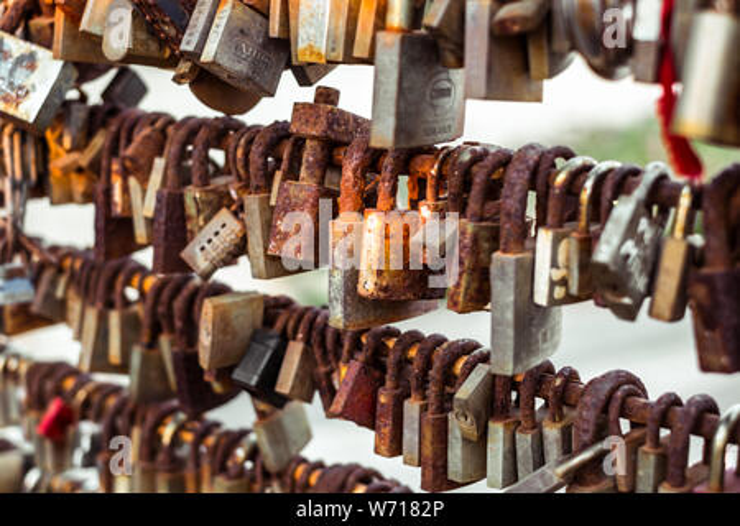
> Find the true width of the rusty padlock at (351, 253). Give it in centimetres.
roughly 4.3 centimetres
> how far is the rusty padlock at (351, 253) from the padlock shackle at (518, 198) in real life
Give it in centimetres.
It comes to 7.6 centimetres.
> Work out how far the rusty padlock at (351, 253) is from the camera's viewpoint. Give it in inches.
Maybe 24.0 inches.
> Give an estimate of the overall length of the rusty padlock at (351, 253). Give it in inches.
Probably 2.9 inches.
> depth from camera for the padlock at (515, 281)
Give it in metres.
Around 0.559 metres.
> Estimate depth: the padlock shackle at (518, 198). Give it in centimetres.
That's 56.8 centimetres.
